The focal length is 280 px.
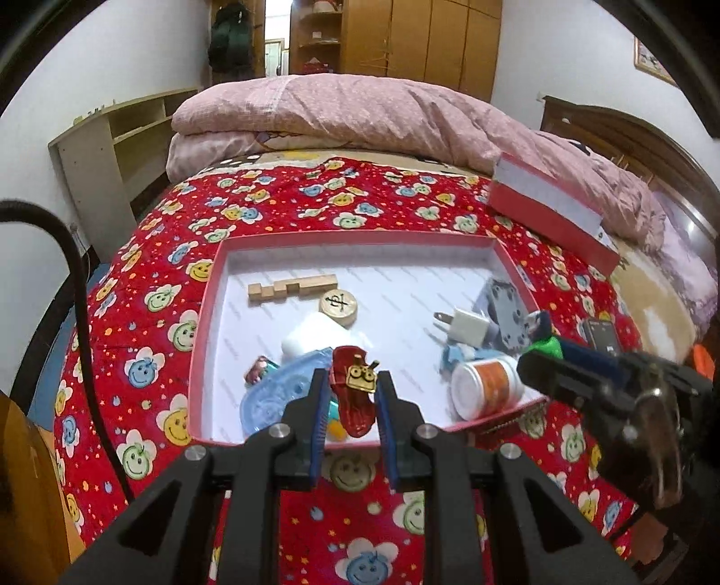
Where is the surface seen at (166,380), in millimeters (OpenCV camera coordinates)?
(-142, 57, 177)

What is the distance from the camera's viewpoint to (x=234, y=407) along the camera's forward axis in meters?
0.173

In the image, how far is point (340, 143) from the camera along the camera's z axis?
2.005ft

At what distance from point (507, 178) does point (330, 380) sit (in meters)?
0.565

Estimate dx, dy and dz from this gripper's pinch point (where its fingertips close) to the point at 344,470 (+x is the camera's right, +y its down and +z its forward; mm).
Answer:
(-2, 71, 27)

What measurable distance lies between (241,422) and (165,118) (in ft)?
5.706

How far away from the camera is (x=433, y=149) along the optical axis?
2.023 feet

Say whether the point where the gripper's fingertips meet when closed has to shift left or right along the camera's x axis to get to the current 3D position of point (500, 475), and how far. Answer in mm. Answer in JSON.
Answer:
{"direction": "right", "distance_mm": 42}

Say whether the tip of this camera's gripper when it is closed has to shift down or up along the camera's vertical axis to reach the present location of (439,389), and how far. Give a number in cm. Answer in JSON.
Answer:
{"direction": "down", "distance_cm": 2.7}

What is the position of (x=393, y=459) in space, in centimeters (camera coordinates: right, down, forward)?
(1.3, 4.4, 7.1)

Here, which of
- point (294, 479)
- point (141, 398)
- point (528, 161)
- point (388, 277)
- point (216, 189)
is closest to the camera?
point (294, 479)

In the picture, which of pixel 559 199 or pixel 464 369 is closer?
pixel 464 369

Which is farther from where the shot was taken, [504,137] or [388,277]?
[504,137]

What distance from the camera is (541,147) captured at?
22.23 inches

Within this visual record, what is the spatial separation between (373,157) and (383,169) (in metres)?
0.156

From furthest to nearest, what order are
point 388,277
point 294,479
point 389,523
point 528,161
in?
1. point 528,161
2. point 388,277
3. point 389,523
4. point 294,479

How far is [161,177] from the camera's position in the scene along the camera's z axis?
5.073 feet

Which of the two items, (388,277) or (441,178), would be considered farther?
(441,178)

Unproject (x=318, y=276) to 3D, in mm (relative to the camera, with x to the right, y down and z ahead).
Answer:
(-25, -26, 234)

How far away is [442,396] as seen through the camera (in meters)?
0.191

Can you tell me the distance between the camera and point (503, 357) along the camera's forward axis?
0.175 meters

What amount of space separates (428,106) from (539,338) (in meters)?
0.729

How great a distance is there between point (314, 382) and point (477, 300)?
18.4cm

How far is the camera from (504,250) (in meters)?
0.252

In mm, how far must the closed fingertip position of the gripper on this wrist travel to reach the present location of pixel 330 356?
40

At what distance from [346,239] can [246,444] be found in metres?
0.207

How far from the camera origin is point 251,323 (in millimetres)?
213
